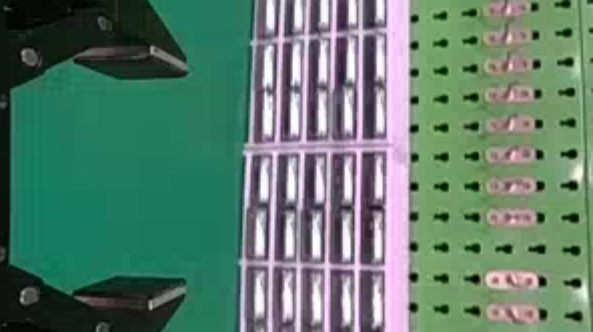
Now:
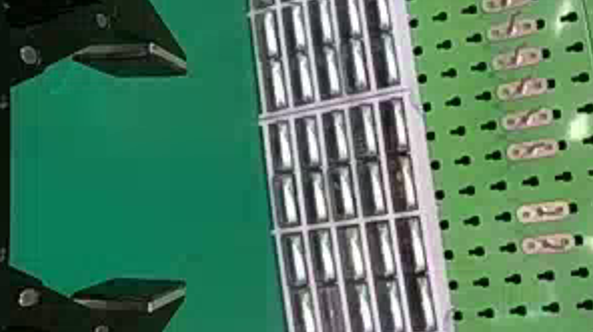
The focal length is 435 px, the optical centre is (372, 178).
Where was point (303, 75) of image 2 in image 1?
[293, 112]
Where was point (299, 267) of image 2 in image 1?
[259, 302]
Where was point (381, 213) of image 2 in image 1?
[347, 262]
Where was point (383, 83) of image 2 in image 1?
[370, 134]
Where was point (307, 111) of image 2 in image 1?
[291, 148]
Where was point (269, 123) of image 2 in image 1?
[253, 154]
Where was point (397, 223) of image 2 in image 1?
[361, 275]
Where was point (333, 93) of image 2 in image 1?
[320, 135]
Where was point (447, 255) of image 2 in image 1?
[412, 308]
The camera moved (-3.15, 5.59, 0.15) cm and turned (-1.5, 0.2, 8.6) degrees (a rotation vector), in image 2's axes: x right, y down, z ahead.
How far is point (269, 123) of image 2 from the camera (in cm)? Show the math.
In image 1: (253, 154)
Lens distortion: small
Corrected for the turn = (253, 154) rotated by (1.5, -0.2, -8.6) degrees = (248, 161)
Shift in y = 161 - 123 = 38 px
Pixels from centre = 161 - 178 = -17 px
Depth = (focal length * move down - pixels from centre * move ahead) / shift = (435 * 5.59 - (-17) * 0.15) / 38 = (2431.65 - (-2.55)) / 38 = 2434.2 / 38 = 64.1 cm
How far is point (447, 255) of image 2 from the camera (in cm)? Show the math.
In image 1: (412, 308)
Lens distortion: small
Corrected for the turn = (412, 308) rotated by (1.5, -0.2, -8.6) degrees = (428, 288)
Shift in y = 288 - 255 = 33 px
Pixels from centre = 288 - 178 = 110 px
Depth = (focal length * move down - pixels from centre * move ahead) / shift = (435 * 5.59 - 110 * 0.15) / 33 = (2431.65 - 16.5) / 33 = 2415.15 / 33 = 73.2 cm
